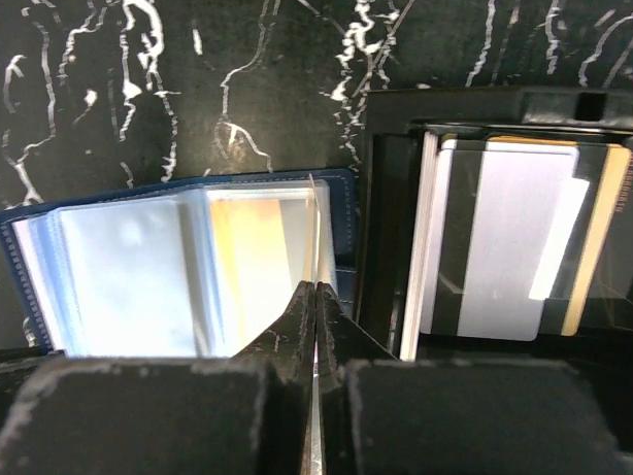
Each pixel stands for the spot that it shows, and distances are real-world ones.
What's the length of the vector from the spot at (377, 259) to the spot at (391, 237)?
around 1.2 centimetres

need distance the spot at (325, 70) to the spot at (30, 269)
around 15.0 centimetres

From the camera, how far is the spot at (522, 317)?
around 18.2 centimetres

